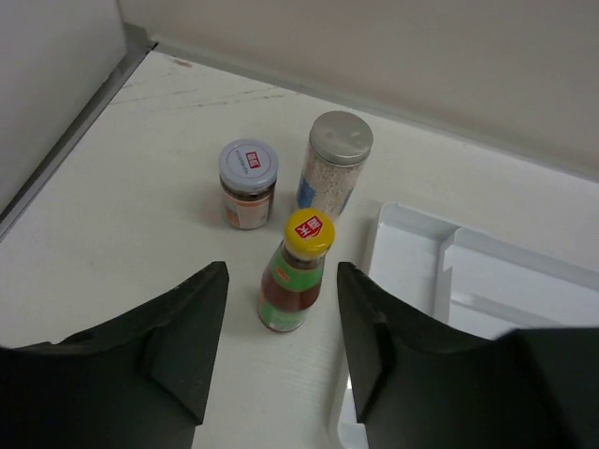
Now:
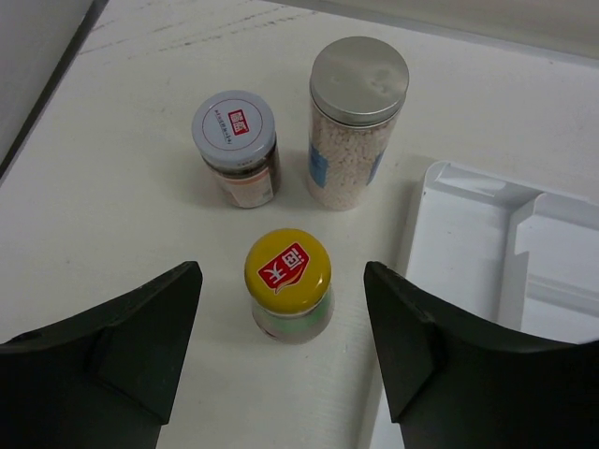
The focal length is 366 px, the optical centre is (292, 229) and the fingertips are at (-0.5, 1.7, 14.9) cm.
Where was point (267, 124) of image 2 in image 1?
[273, 164]
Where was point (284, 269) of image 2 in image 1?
[309, 228]
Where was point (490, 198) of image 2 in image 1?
[425, 233]
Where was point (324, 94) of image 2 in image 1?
[320, 142]
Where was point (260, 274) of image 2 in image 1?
[295, 230]
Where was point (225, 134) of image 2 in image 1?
[243, 167]
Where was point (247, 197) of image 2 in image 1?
[248, 219]
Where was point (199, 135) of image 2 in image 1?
[224, 165]
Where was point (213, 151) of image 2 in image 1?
[234, 177]
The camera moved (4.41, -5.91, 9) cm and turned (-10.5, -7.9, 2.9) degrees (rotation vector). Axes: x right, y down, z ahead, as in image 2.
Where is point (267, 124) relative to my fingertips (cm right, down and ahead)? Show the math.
Same point in image 1: (273, 164)
Lens distortion: small
Corrected for the turn = (273, 164) rotated by (10.5, 7.9, -2.9) degrees = (319, 91)
Parallax in x = 319 - 267 = 52 px
Pixels from centre = 319 - 292 = 27 px
Depth = (focal length · move right - pixels from centre · move ahead) / parallax = (366 · 4.41 - 27 · 9) / 52 = (1614.06 - 243) / 52 = 1371.06 / 52 = 26.4 cm
Right of the camera = (x - centre x) · depth / focal length = (267 - 292) · 26.4 / 366 = -1.8 cm
Down from the camera = (y - centre y) · depth / focal length = (124 - 229) · 26.4 / 366 = -7.6 cm
From the fingertips = (right, down, depth) - fingertips = (-1.8, -7.6, 26.4) - (-0.5, 1.7, 14.9) = (-1.3, -9.3, 11.5) cm
Is that point where the fingertips would close? no
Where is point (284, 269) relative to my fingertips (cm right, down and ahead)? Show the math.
Same point in image 1: (309, 228)
Lens distortion: small
Corrected for the turn = (309, 228) rotated by (10.5, 7.9, -2.9) degrees = (359, 157)
Parallax in y = 157 - 269 = -112 px
Pixels from centre = 157 - 229 = -72 px
Depth = (focal length · move down - pixels from centre · move ahead) / parallax = (366 · (-5.91) - (-72) · 9) / (-112) = (-2163.06 - (-648)) / (-112) = -1515.06 / (-112) = 13.5 cm
Right of the camera = (x - centre x) · depth / focal length = (284 - 292) · 13.5 / 366 = -0.3 cm
Down from the camera = (y - centre y) · depth / focal length = (269 - 229) · 13.5 / 366 = 1.5 cm
From the fingertips = (right, down, depth) - fingertips = (-0.3, 1.5, 13.5) - (-0.5, 1.7, 14.9) = (0.2, -0.2, -1.4) cm
Is that point where the fingertips would close? maybe
